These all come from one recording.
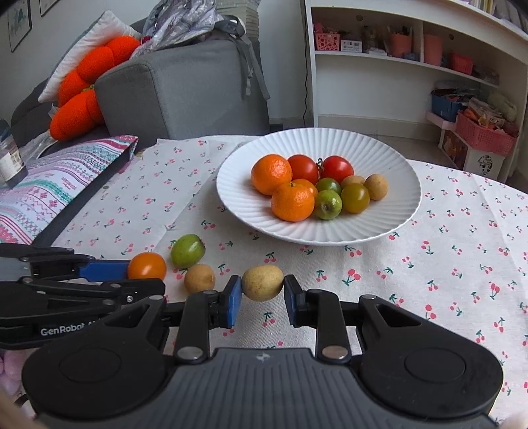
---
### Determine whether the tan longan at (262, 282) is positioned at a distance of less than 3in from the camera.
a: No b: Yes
a: No

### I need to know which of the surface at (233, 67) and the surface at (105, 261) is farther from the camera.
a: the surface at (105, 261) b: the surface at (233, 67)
b: the surface at (233, 67)

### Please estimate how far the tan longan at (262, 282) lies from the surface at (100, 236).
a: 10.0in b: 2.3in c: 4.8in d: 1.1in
a: 10.0in

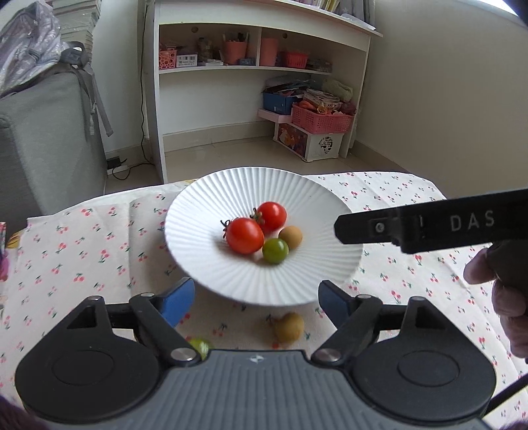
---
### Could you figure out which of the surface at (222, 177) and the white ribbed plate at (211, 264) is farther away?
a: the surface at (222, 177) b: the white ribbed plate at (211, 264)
a: the surface at (222, 177)

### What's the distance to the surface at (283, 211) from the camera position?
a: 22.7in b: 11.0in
b: 11.0in

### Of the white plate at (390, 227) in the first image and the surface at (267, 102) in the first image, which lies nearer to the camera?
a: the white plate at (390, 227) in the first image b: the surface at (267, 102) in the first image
a: the white plate at (390, 227) in the first image

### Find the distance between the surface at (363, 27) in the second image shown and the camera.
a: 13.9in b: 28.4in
b: 28.4in

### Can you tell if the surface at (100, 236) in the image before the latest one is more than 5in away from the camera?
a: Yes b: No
a: Yes

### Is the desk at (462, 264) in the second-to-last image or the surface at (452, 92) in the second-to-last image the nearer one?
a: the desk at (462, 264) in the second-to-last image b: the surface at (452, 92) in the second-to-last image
a: the desk at (462, 264) in the second-to-last image

